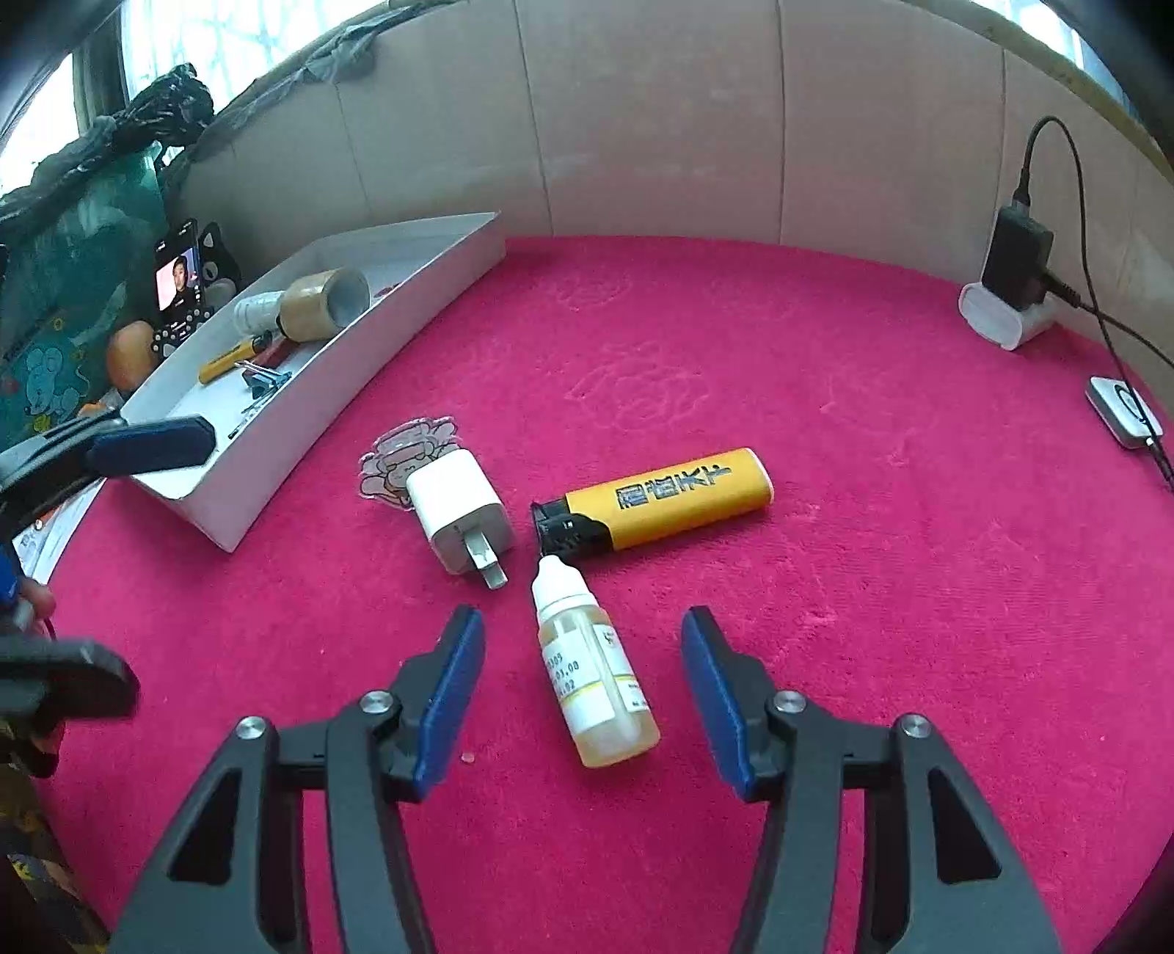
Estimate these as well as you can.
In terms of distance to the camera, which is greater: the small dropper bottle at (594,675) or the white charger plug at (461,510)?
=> the white charger plug
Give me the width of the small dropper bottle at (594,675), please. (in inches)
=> ~0.8 in
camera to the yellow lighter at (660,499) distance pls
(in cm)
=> ~14.1 cm
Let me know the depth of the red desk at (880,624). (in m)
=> ~0.115 m
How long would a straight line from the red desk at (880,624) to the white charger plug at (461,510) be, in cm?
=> ~13.5 cm
